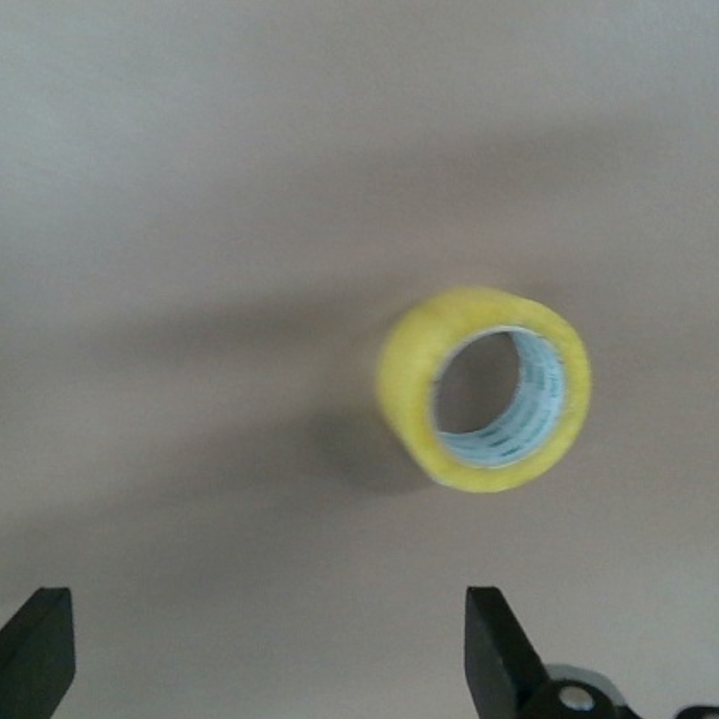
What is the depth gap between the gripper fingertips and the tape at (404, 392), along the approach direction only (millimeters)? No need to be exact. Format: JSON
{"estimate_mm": 197}

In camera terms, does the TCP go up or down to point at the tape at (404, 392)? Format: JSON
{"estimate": "up"}

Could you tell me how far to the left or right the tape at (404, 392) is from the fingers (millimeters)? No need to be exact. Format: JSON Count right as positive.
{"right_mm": 59}

